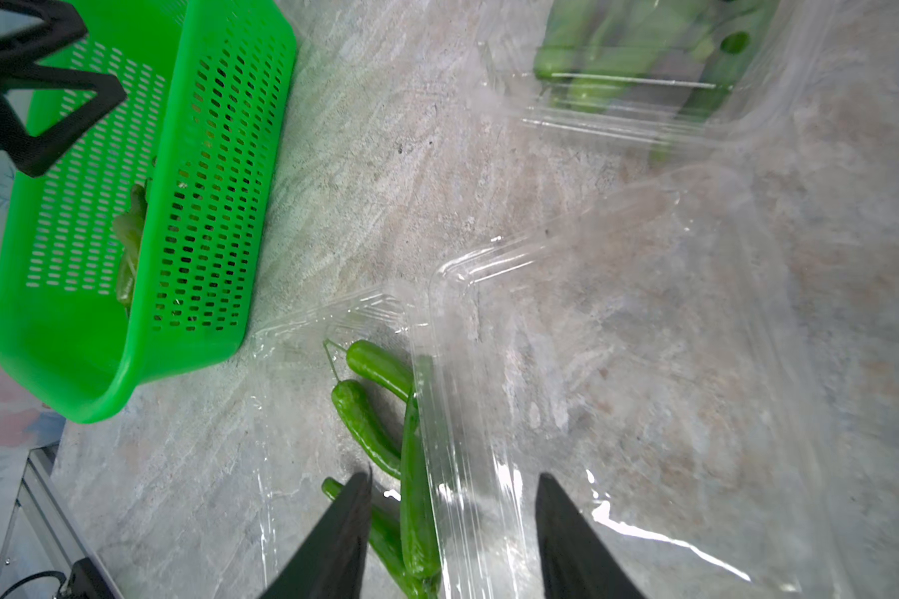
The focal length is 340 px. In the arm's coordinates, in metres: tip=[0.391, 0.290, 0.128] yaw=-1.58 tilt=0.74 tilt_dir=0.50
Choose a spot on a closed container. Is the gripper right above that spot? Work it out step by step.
Closed container: pixel (638, 68)
Spot straight below the gripper: (538, 423)
Error right in the image ≈ 0.060 m
Error up in the image ≈ 0.164 m
Image right, in the arm's axes = (cos(yaw), sin(yaw)) = (cos(-1.58), sin(-1.58)) = (-0.009, -1.000)
Image up, in the arm's axes = (-sin(yaw), cos(yaw)) = (1.000, -0.009)
Move = error right × image right + error up × image up = 0.060 × (-0.009, -1.000) + 0.164 × (1.000, -0.009) = (0.163, -0.061) m
Target = tip + move = (0.391, 0.290) + (0.163, -0.061) = (0.554, 0.229) m
Length of the move = √(0.163² + (-0.061)²) = 0.174 m
Lined up (within 0.02 m)? 0.174 ≥ 0.02, so no
